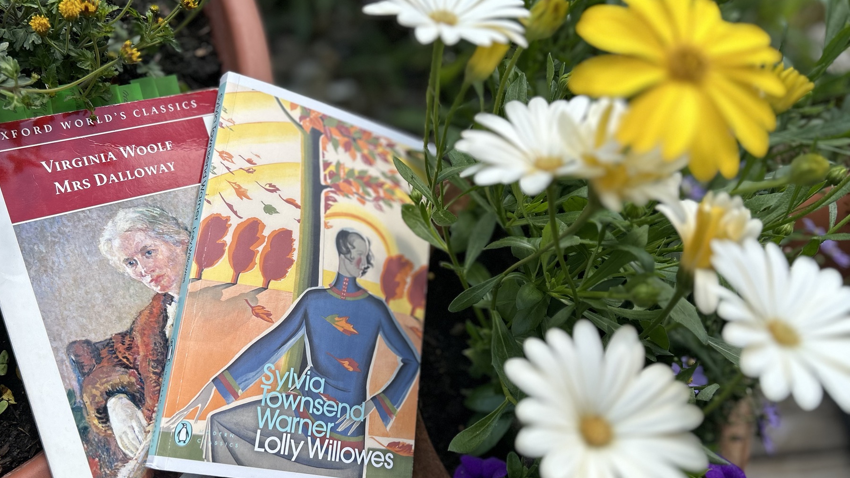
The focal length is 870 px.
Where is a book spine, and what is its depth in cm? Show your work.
Position in the image: (191, 259)
Endpoints: (151, 455), (227, 72)
Size in pixels = √((227 - 151)² + (455 - 72)²) = 390 px
Real size ≈ 18.4 cm
Depth = focal length × real size / size in pixels = 870 × 18.4 / 390 = 41.0 cm
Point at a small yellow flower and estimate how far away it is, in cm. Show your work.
Position in the image: (682, 74)
Endpoints: (593, 6), (767, 146)
Size in pixels = √((767 - 593)² + (146 - 6)²) = 223 px
Real size ≈ 7.4 cm
Depth = focal length × real size / size in pixels = 870 × 7.4 / 223 = 28.9 cm
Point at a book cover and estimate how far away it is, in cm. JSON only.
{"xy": [92, 289], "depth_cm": 40.1}
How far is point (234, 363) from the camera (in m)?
0.41
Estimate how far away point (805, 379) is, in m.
0.28
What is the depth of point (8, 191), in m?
0.39
